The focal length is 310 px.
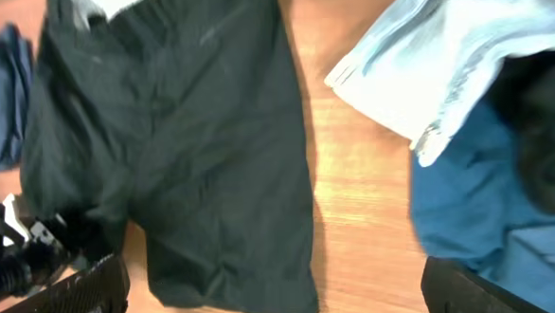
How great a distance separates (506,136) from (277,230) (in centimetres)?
27.1

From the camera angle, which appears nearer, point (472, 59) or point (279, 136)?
point (472, 59)

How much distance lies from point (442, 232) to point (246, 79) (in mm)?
295

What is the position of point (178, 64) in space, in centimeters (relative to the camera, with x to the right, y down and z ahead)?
(-14.2, -13.1, 44.3)

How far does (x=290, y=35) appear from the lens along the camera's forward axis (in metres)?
0.383

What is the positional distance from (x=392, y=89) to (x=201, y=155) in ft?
0.872

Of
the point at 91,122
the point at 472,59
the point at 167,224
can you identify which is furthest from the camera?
the point at 91,122

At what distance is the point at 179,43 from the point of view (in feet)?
1.427

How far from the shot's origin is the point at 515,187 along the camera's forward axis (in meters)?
0.274

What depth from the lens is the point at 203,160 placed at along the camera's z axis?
1.436 feet

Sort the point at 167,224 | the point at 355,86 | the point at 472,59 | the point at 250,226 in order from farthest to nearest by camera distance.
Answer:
the point at 167,224 > the point at 250,226 > the point at 355,86 > the point at 472,59

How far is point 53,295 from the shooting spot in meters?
0.065

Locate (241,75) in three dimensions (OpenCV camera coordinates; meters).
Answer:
(-0.048, -0.108, 0.410)

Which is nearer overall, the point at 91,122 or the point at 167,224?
the point at 167,224

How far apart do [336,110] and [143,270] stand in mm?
397

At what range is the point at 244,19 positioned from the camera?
1.297 feet

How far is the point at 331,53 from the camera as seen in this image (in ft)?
1.195

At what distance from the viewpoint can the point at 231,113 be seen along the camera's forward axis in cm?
41.9

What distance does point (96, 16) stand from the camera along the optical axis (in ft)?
1.544

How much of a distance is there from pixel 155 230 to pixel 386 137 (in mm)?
357

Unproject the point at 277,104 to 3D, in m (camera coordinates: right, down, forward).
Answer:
(0.001, -0.066, 0.394)

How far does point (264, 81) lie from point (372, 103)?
0.464 ft

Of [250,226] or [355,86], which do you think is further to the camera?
[250,226]
